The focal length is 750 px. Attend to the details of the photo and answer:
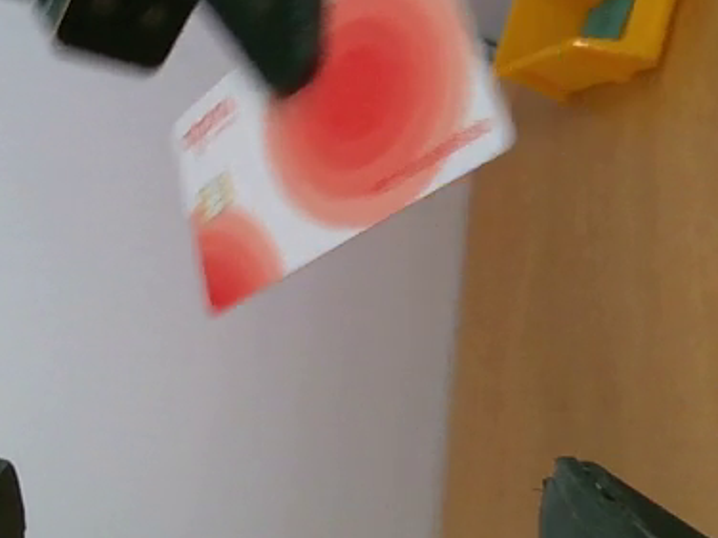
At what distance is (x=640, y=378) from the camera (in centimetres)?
56.1

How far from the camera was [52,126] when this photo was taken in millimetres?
688

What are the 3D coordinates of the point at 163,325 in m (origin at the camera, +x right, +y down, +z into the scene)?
(-0.181, 0.052, 0.678)

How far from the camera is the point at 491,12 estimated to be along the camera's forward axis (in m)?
0.947

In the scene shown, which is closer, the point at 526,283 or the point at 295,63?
the point at 295,63

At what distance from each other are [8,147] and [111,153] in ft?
0.316

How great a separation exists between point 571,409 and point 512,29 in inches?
15.39

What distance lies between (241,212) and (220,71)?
0.677 meters

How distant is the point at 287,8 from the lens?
0.150 m

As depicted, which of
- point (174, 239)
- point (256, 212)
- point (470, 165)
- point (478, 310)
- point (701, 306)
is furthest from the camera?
point (478, 310)

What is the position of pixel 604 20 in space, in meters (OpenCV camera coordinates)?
(0.240, -0.246, 0.753)

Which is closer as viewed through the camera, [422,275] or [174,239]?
[174,239]

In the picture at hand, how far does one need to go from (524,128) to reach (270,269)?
0.716 m

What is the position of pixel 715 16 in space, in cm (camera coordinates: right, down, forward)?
(28.3, -20.3, 61.9)

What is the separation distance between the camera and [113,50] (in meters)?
0.232

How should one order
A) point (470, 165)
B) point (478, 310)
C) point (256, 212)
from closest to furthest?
1. point (470, 165)
2. point (256, 212)
3. point (478, 310)

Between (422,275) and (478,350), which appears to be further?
(422,275)

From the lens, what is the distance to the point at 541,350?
0.673m

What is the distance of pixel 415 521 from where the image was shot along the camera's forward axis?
28.92 inches

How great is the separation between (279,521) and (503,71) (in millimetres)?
479

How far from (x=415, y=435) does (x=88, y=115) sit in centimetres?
45.6

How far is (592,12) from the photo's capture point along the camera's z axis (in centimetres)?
77.6

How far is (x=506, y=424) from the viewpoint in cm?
68.3
